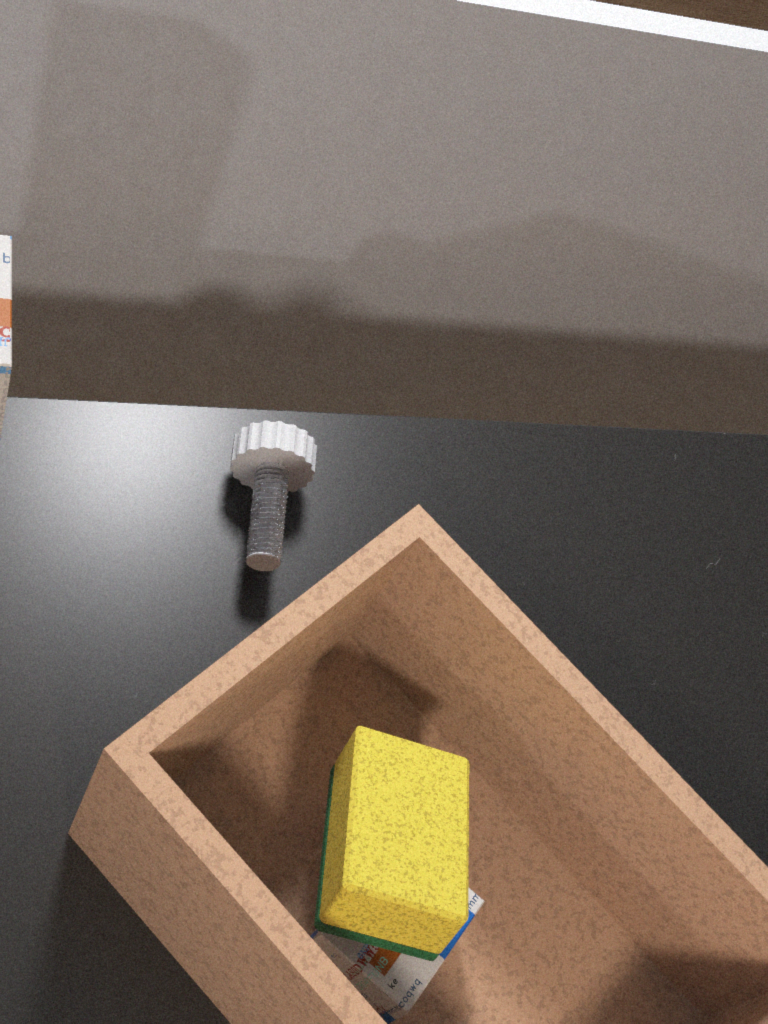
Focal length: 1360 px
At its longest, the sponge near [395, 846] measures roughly 3.8 in.
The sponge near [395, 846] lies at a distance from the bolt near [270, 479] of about 9.2 in.
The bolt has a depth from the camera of 29.7 in.
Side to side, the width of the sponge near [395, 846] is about 2.7 in.
